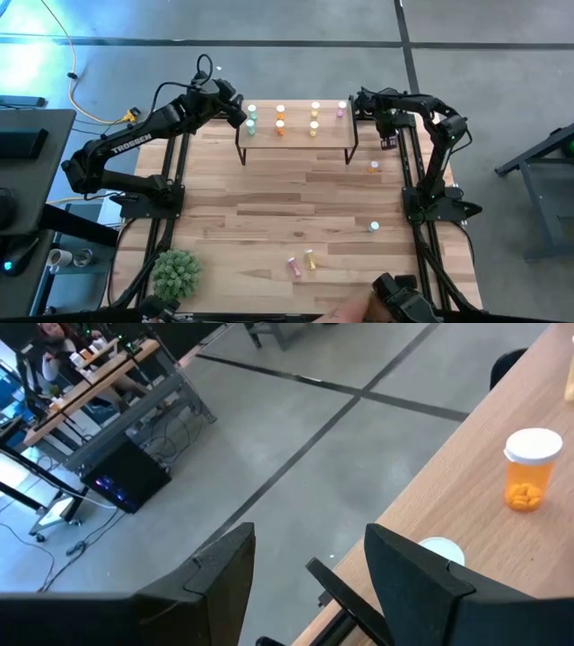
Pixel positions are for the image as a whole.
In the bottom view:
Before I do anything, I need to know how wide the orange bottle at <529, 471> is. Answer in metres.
0.028
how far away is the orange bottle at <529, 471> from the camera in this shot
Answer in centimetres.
18.2
